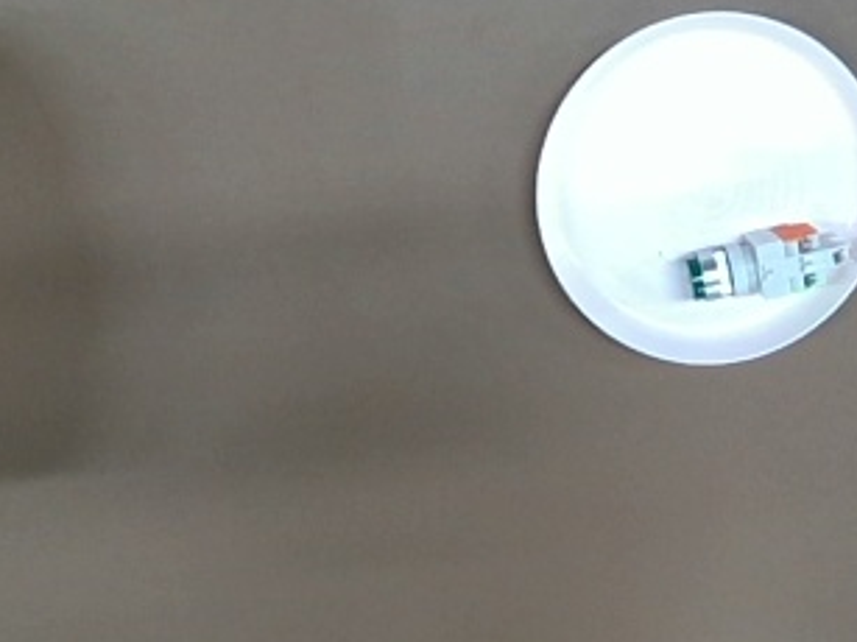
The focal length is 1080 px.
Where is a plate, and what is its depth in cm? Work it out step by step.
Pixel: (713, 129)
Edges: (713, 12), (713, 364)
Apparent size = 364 - 12 = 352 px
Actual size ≈ 18.5 cm
Depth = focal length * actual size / apparent size = 1080 * 18.5 / 352 = 56.8 cm
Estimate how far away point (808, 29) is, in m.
0.560
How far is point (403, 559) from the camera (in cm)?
63.8
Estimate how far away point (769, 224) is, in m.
0.583
